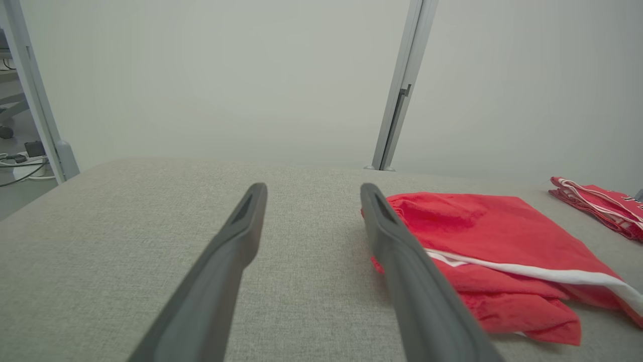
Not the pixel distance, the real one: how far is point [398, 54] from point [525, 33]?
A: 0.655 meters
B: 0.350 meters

B: 0.350 meters

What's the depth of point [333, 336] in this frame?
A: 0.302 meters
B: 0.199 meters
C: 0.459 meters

B: 0.199 meters

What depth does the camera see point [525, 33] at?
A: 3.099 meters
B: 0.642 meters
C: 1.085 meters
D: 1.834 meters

B: 0.642 meters

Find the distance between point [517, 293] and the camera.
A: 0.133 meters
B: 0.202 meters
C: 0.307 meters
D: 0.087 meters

B: 0.202 meters

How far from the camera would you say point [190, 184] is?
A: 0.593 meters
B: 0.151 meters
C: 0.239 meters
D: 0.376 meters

D: 0.376 meters

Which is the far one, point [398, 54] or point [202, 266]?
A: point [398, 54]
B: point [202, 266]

A: point [398, 54]

